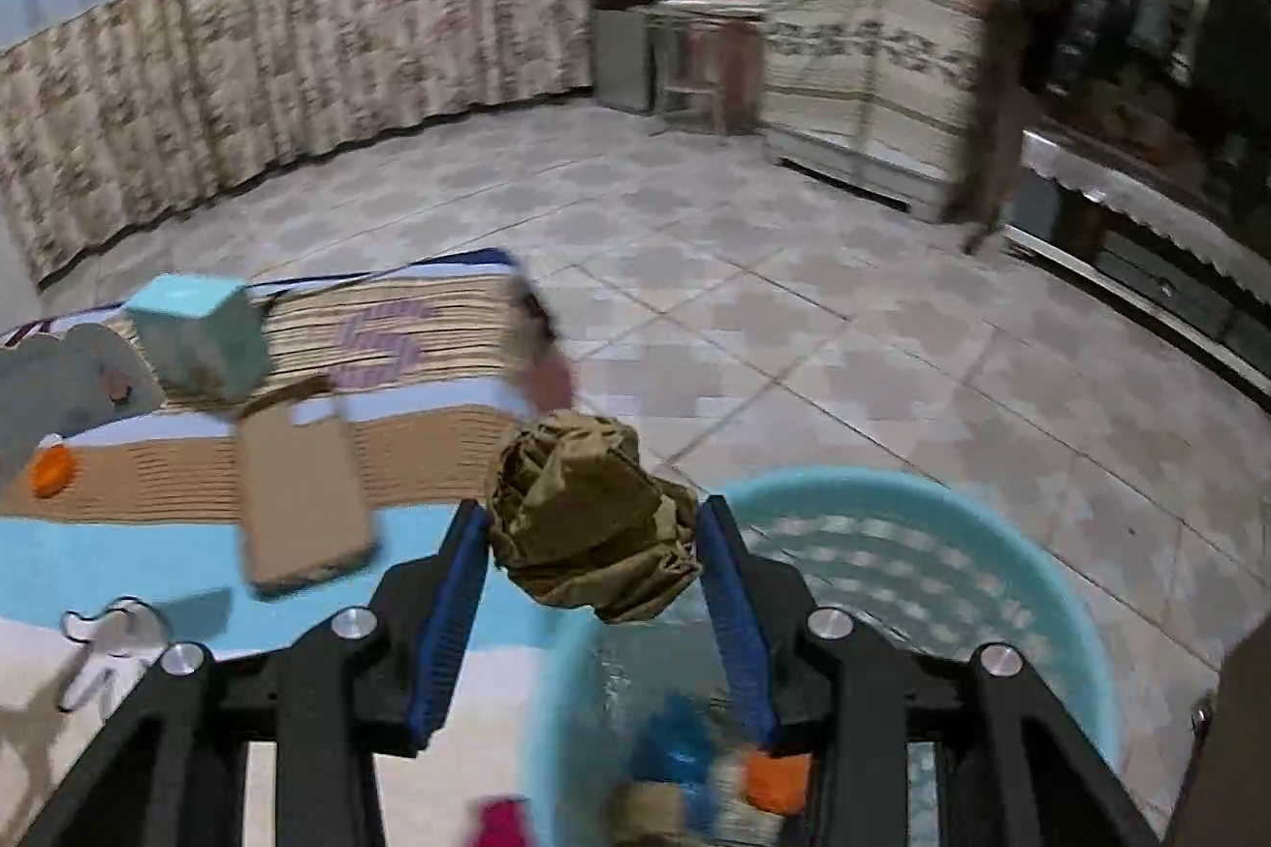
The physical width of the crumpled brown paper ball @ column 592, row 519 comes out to 4.6 cm.
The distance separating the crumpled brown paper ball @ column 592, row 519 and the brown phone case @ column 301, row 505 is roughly 22.8 cm.
